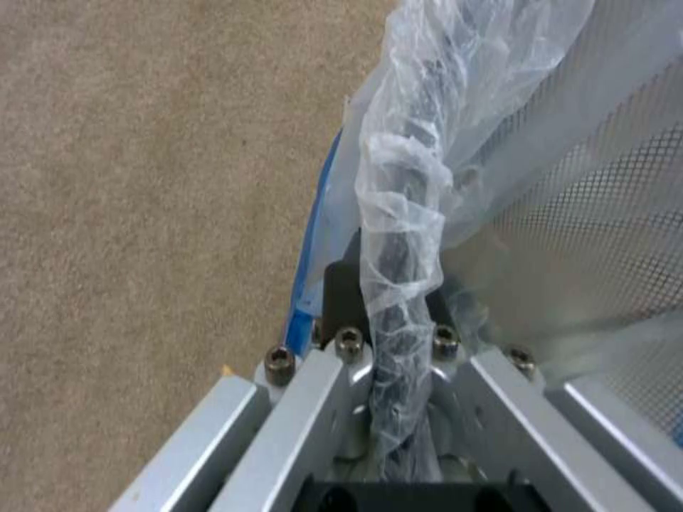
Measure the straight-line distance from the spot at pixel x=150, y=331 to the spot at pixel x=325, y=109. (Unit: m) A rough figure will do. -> The distance is about 0.25m.
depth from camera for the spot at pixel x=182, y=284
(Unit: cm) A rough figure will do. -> About 33cm.
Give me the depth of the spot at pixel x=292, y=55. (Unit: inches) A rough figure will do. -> About 16in from the camera.
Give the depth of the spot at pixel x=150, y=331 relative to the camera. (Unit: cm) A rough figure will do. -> Approximately 32cm.
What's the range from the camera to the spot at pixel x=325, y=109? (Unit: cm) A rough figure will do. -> I'd estimate 40cm.
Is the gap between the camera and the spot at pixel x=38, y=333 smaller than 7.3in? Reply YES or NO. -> NO.
